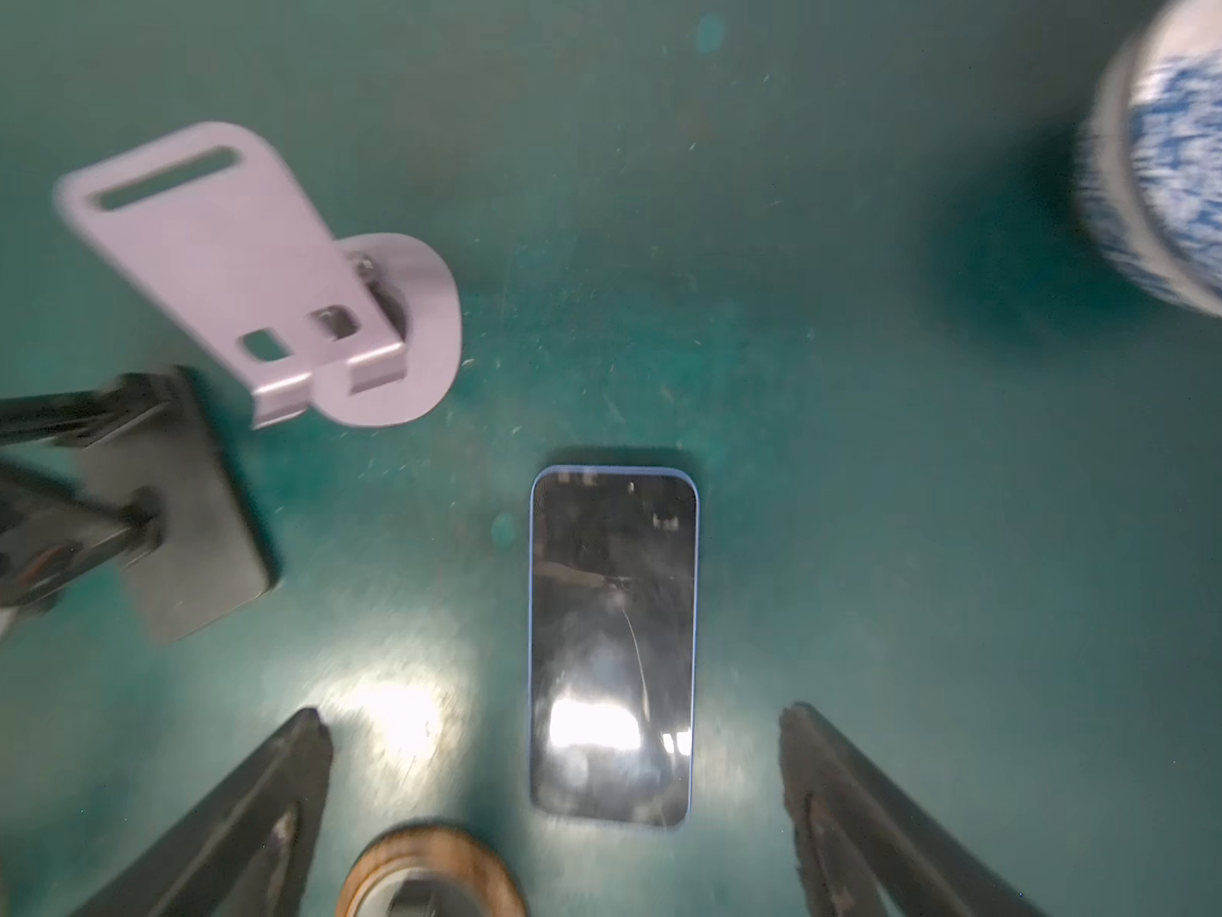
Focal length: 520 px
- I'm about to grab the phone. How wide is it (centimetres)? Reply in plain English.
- 7.2 cm, roughly.
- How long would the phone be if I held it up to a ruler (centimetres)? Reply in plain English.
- It measures roughly 14.8 cm.
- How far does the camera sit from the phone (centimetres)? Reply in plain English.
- About 22.7 cm.
